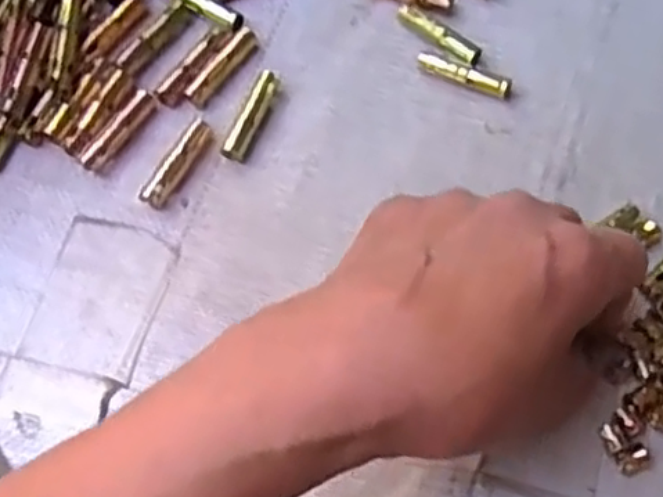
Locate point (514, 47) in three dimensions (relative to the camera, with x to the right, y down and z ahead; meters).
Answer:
(0.080, -0.085, 0.368)

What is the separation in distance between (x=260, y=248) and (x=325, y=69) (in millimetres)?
85

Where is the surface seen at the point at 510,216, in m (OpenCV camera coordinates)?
(0.055, -0.009, 0.256)

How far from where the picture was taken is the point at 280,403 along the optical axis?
0.704 feet

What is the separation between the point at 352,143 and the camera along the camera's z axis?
35.6 centimetres

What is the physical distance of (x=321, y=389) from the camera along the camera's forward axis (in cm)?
21.6

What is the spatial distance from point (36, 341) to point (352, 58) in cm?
16.9

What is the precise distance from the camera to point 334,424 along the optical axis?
0.213 meters

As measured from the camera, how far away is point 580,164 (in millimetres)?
342

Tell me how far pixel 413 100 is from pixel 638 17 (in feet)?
0.349

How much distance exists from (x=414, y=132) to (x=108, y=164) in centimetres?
12.2

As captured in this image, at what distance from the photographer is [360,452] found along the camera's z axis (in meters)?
0.220

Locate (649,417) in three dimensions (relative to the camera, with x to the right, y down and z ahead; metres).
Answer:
(0.115, 0.061, 0.296)

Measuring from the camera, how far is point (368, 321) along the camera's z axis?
226mm

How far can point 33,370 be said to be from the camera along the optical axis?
1.057 feet

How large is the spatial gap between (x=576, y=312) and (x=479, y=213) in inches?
1.65

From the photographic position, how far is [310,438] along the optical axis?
0.211 meters
